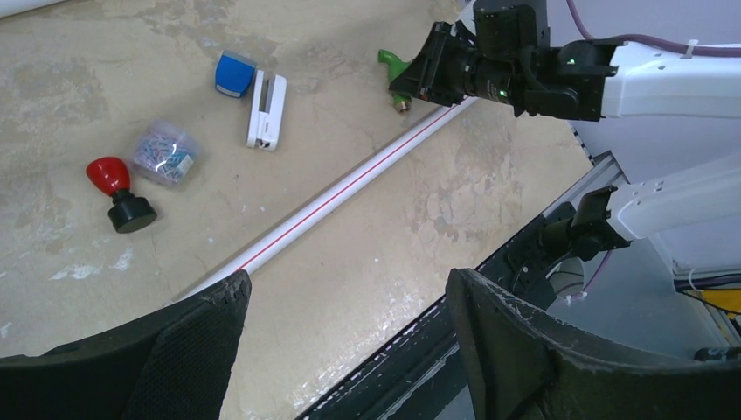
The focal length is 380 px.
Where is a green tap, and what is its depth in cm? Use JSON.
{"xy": [387, 57], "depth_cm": 58.1}
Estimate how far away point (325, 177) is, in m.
0.512
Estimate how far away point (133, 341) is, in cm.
7.5
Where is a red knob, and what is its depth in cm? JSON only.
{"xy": [107, 171], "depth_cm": 37.9}
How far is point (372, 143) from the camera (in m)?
0.557
